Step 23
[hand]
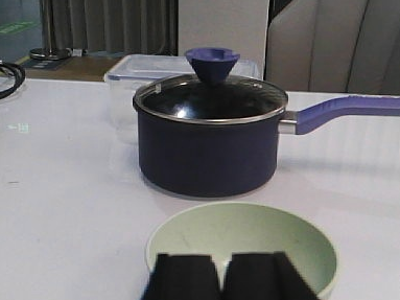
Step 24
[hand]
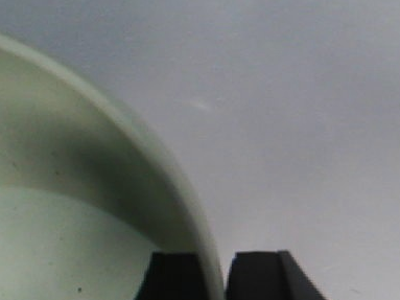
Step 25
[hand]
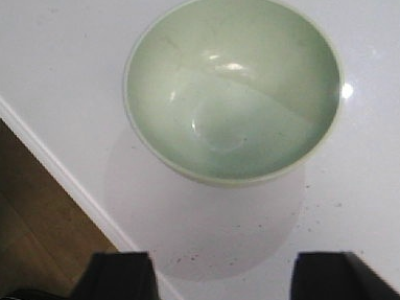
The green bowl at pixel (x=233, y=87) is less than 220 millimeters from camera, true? No
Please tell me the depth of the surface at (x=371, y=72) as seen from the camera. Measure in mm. It's roughly 362 millimeters from the lens.
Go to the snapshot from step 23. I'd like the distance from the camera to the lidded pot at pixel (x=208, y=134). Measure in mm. I'd say 503 millimeters.
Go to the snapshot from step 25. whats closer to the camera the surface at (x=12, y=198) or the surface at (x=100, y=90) The surface at (x=100, y=90) is closer to the camera.
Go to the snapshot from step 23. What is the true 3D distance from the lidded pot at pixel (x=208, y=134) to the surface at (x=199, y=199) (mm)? About 74 millimeters, straight-line.
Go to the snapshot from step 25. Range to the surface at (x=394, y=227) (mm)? It's 314 millimeters away.
